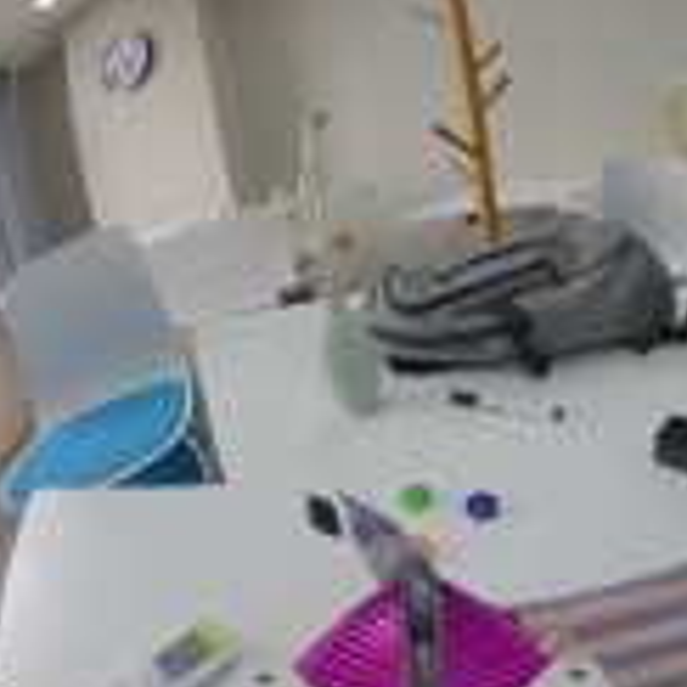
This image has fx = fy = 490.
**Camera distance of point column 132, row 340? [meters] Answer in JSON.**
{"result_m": 1.053}

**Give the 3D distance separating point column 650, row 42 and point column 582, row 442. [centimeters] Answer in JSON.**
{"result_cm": 274.2}

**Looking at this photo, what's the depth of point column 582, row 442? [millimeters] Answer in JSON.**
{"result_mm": 465}

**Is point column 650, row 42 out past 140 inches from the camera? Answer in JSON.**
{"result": false}

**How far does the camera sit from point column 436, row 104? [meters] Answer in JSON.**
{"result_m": 2.414}

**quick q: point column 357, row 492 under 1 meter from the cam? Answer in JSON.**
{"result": true}

